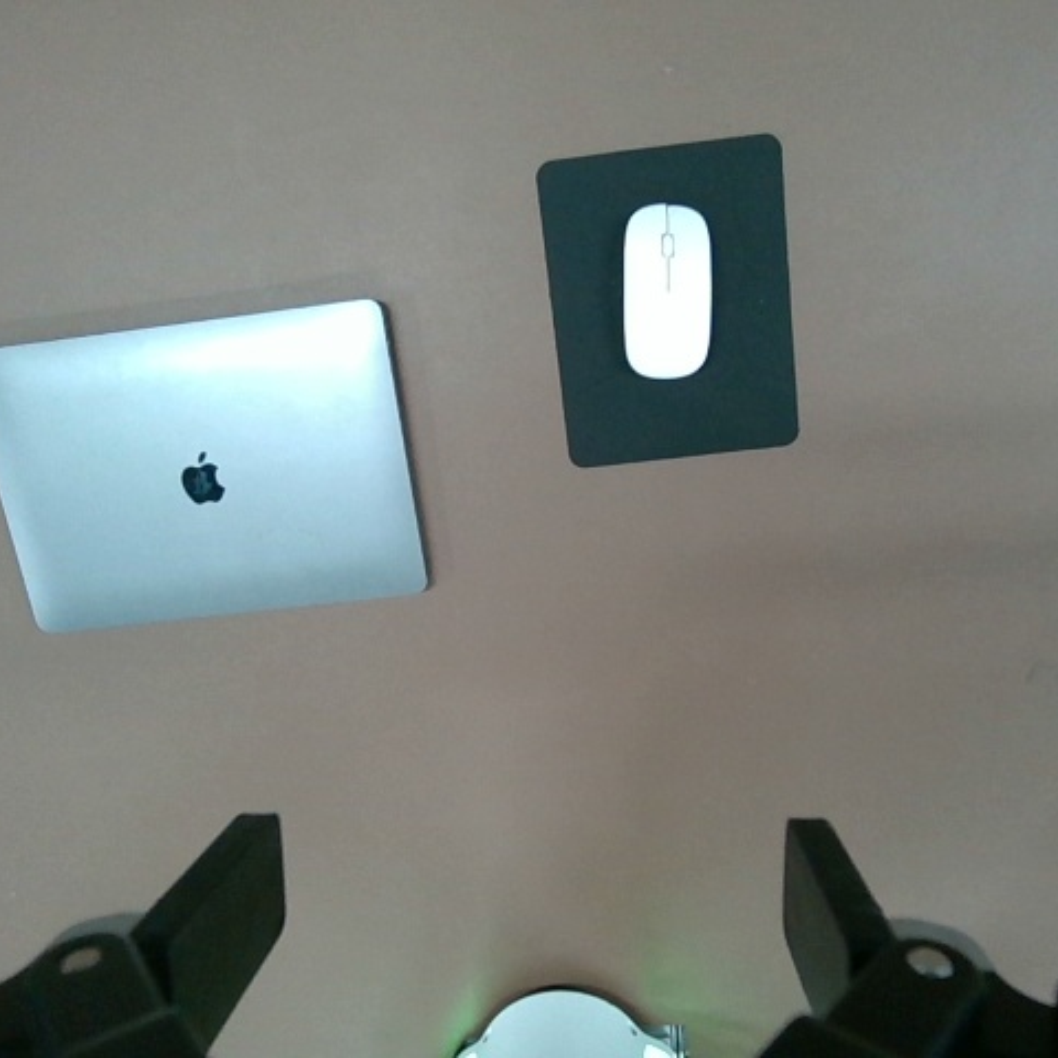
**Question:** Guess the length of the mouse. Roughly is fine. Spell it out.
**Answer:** Eleven centimetres.

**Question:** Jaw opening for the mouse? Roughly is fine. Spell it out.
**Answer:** Six centimetres.

